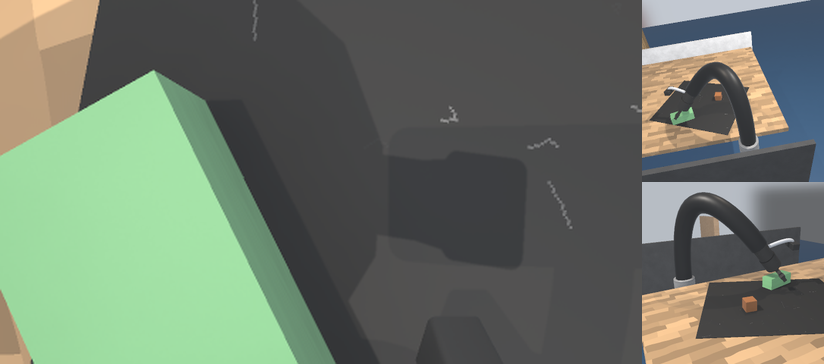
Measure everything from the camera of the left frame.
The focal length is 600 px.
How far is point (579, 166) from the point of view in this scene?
150 mm

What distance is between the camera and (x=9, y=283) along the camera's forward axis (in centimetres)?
11.1

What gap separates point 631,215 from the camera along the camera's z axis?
150 mm

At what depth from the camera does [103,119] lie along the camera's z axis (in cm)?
11.0

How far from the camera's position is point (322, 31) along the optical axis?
152 mm

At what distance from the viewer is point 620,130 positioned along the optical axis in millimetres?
150

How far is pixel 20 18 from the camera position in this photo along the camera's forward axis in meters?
0.156
